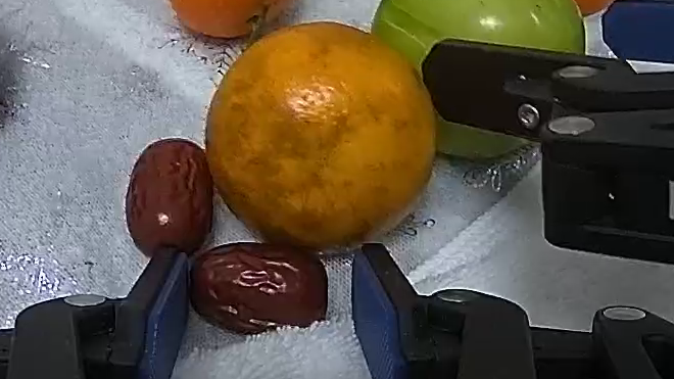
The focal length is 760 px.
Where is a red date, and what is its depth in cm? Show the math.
Location: (259, 286)
Endpoints: (259, 243), (259, 333)
Size in the image = 333 - 243 = 90 px
Real size: about 2.0 cm
Distance = focal length * real size / size in the image = 760 * 2.0 / 90 = 16.9 cm
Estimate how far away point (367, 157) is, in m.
0.160
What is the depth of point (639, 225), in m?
0.101
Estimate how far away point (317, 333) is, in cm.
15.9
